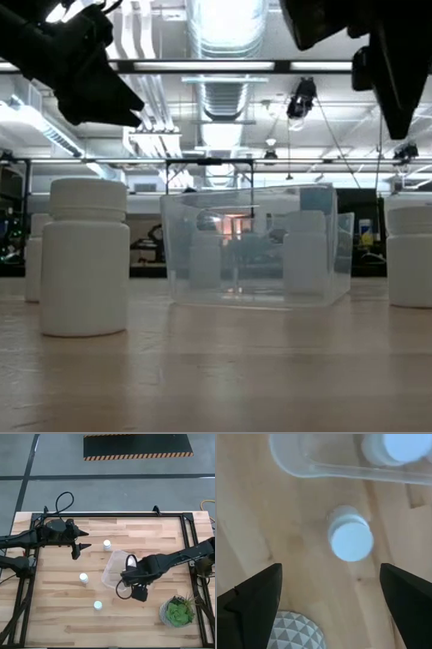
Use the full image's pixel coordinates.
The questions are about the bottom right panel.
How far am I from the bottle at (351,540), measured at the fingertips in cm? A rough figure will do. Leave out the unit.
7
